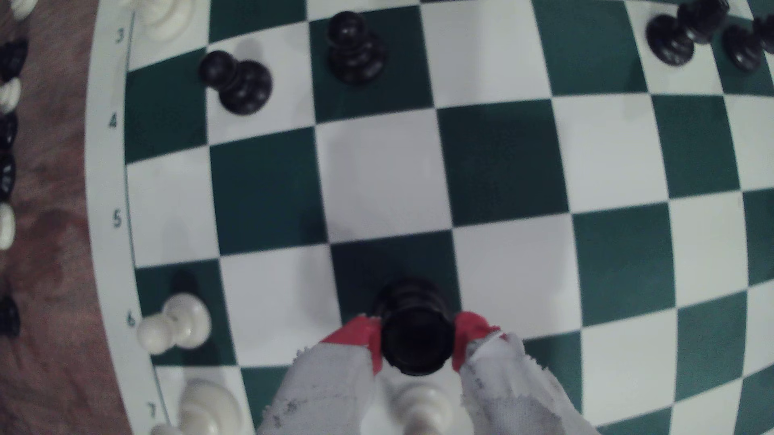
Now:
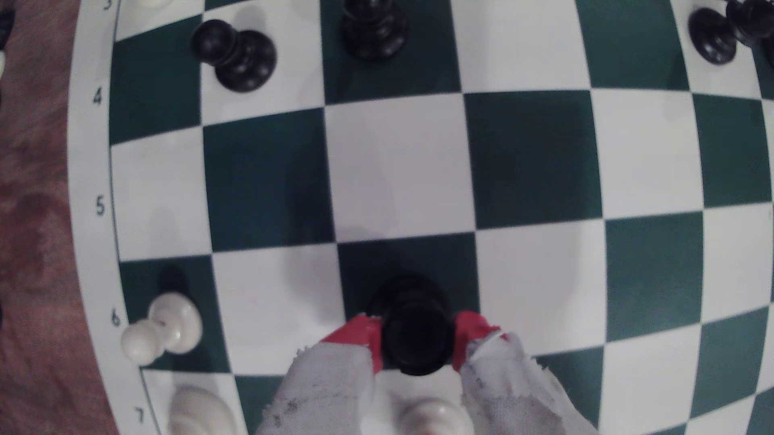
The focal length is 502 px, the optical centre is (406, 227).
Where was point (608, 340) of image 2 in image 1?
[585, 325]
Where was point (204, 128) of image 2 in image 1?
[211, 147]
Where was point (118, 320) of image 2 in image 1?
[133, 321]
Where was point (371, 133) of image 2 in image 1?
[357, 146]
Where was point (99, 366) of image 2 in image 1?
[115, 368]
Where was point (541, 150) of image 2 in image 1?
[509, 154]
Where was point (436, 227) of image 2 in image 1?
[417, 227]
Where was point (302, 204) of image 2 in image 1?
[299, 211]
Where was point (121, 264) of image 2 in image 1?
[137, 270]
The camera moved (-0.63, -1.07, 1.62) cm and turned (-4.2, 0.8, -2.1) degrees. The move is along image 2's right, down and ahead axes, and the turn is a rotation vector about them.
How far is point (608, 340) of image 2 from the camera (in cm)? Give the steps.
In image 1: (585, 325)
Lens distortion: too large to triangulate
Depth ≈ 13.0 cm
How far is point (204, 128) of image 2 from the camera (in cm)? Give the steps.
In image 1: (211, 147)
Lens distortion: too large to triangulate
Depth ≈ 12.8 cm
